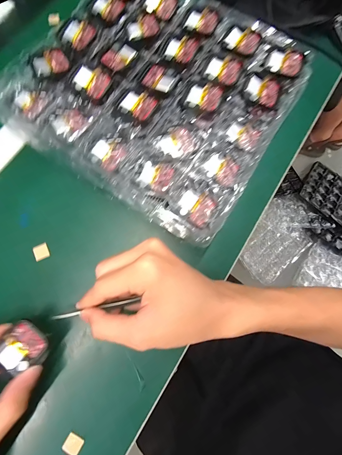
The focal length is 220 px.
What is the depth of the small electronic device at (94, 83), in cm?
24.5
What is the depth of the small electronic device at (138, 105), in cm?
23.9
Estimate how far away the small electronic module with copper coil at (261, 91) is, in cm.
25.1
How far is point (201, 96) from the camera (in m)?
0.243
